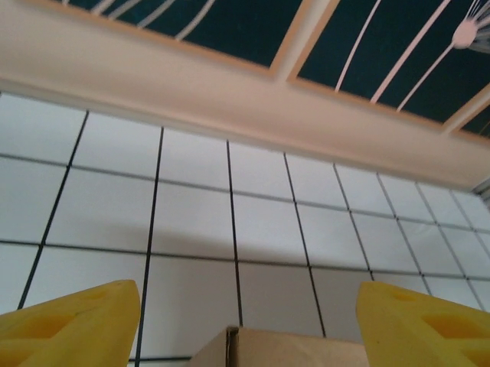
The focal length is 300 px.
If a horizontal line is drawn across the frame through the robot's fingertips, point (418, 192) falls above it.
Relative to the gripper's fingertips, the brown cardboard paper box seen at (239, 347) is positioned 0.4 centimeters left, 7.4 centimeters down and 3.4 centimeters forward.
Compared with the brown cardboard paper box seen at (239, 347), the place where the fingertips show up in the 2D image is higher.
